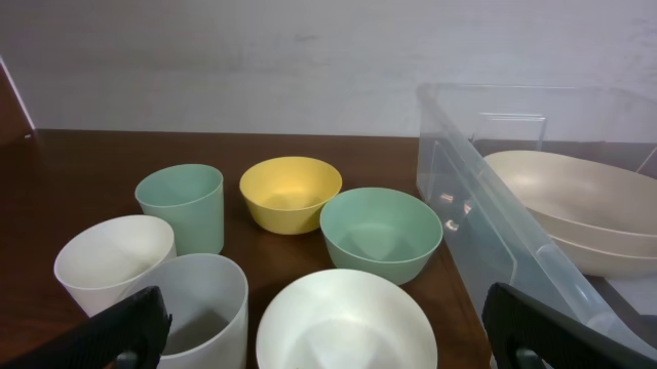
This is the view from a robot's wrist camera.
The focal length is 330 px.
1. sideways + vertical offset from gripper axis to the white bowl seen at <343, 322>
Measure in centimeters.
The in-plane displacement from the gripper axis to the white bowl seen at <343, 322> amounts to 1.2 centimeters right and 15.0 centimeters down.
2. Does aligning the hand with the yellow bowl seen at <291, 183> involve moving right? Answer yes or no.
No
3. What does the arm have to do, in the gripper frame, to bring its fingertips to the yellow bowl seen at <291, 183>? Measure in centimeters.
The gripper should go 5.2 centimeters left, 12.3 centimeters down and 33.1 centimeters forward.
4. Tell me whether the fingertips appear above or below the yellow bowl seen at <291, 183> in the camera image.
The fingertips appear below the yellow bowl seen at <291, 183> in the camera image.
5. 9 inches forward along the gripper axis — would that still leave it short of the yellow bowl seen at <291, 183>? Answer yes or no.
Yes
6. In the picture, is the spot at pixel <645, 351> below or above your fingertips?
In the picture, the spot at pixel <645, 351> is below the fingertips.
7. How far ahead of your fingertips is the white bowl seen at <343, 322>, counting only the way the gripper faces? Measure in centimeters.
The white bowl seen at <343, 322>: 12.6 centimeters.
